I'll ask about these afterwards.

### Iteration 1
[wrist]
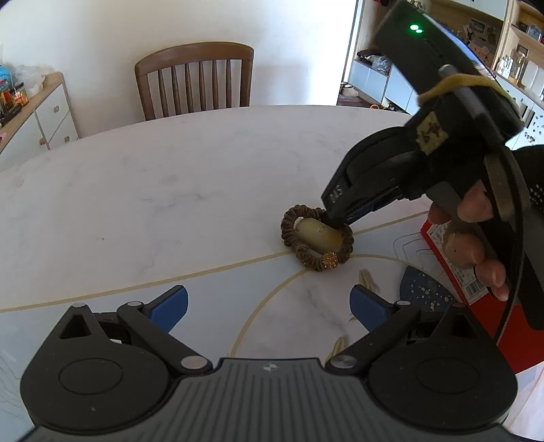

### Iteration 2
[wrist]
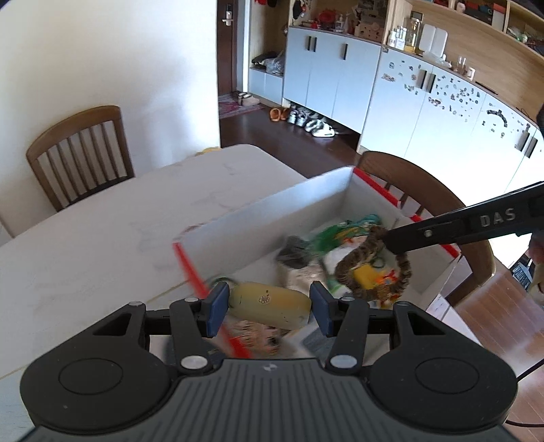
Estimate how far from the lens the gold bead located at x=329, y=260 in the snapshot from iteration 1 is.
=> approx. 0.209 metres
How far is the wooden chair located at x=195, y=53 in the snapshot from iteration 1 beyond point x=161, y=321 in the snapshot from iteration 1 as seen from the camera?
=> approx. 0.659 metres
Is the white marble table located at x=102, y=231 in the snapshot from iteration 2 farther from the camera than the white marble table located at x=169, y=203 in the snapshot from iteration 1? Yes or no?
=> yes
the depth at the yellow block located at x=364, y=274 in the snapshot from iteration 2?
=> approx. 0.330 metres
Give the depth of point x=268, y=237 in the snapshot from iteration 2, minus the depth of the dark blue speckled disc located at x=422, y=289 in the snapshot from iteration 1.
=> 0.135 metres
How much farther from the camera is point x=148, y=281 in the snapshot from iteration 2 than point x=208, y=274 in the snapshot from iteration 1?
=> 0.128 metres
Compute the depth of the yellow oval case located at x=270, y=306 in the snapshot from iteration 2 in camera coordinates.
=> approx. 0.143 metres
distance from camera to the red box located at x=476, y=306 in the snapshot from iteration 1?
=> approx. 0.187 metres
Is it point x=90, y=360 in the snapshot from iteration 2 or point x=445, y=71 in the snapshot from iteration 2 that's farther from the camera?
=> point x=445, y=71 in the snapshot from iteration 2
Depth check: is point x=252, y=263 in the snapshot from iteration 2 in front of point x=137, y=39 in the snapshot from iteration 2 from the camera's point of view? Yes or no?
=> yes
